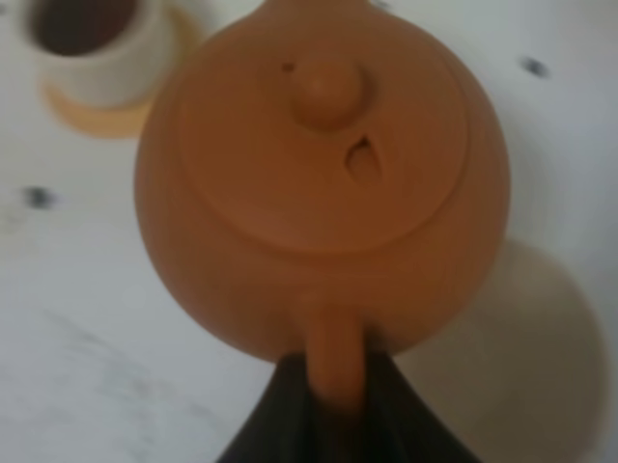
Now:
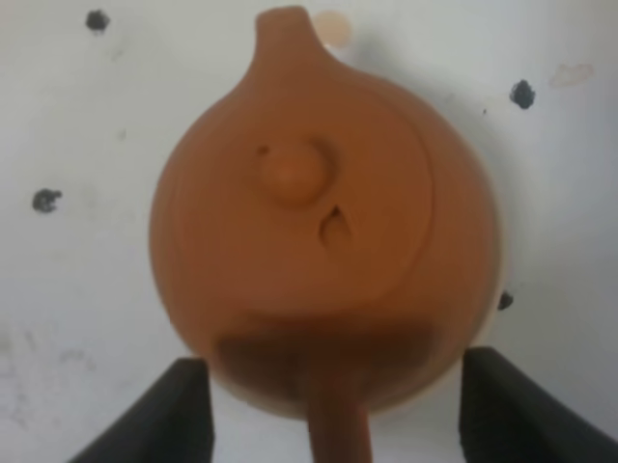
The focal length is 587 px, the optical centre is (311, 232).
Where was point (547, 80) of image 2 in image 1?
out of view
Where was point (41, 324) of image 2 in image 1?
[176, 371]
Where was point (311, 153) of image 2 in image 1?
moved
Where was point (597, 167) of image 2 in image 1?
out of view
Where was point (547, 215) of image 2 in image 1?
out of view
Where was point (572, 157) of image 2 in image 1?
out of view
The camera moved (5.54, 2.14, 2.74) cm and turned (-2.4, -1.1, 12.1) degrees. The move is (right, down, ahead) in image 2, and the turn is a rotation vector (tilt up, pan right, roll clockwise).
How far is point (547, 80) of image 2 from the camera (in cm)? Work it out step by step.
In image 1: out of view, so can't triangulate
Estimated depth ≈ 19.7 cm
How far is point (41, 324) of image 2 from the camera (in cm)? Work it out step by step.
In image 1: (176, 371)
Lens distortion: small
With the camera's turn undone = (176, 371) rotated by (2.4, 1.1, -12.1) degrees = (218, 369)
Shift in x = 218 − 41 = 177 px
Pixels from centre = 218 − 311 = -93 px
Depth = (focal length × move right − pixels from centre × move ahead) / shift = (587 × 5.54 − (-93) × 2.74) / 177 = (3251.98 − (-254.82)) / 177 = 3506.8 / 177 = 19.8 cm
